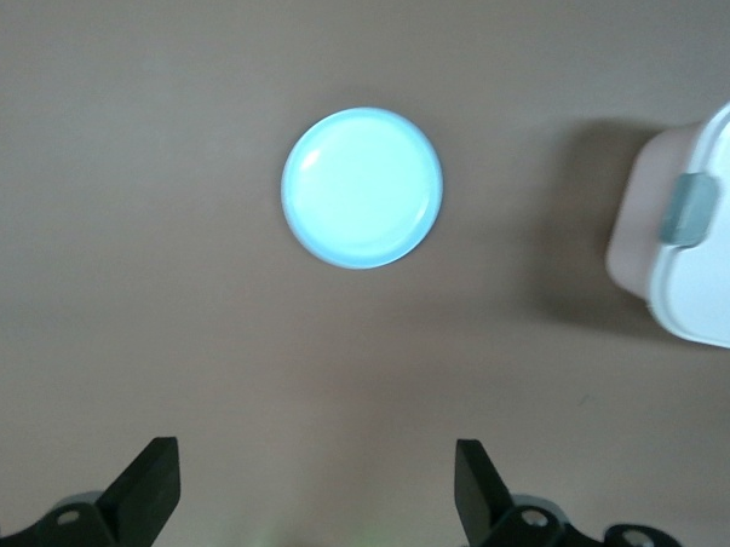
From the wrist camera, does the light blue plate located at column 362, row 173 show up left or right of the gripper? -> Right
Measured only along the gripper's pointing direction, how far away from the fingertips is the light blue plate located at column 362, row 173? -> 0.413 m
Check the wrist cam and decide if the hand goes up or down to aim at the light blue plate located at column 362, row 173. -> Up
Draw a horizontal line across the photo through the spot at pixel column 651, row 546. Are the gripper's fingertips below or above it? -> Above
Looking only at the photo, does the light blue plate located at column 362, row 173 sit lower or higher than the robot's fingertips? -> Higher
